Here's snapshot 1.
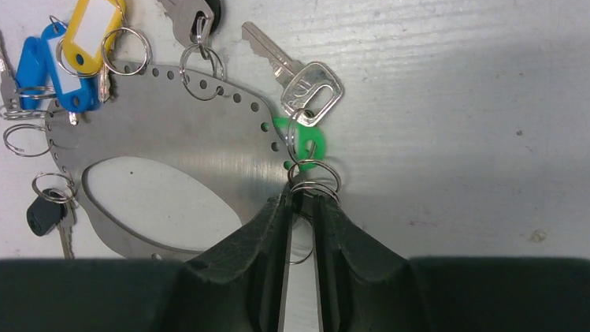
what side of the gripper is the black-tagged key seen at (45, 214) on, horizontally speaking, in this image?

left

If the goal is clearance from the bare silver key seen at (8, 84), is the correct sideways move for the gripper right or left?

right

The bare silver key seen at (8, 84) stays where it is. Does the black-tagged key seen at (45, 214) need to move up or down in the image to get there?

up

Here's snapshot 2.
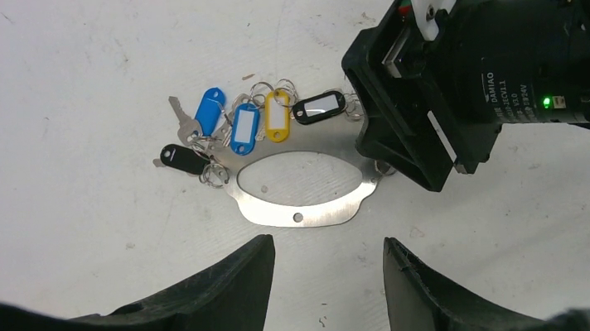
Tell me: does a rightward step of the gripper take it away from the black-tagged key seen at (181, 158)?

yes

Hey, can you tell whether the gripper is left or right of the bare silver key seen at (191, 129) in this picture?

right

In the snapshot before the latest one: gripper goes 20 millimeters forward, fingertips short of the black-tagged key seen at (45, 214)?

yes

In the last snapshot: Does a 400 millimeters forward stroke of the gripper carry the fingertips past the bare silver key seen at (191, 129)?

yes

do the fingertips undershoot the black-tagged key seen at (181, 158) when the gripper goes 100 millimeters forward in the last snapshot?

yes

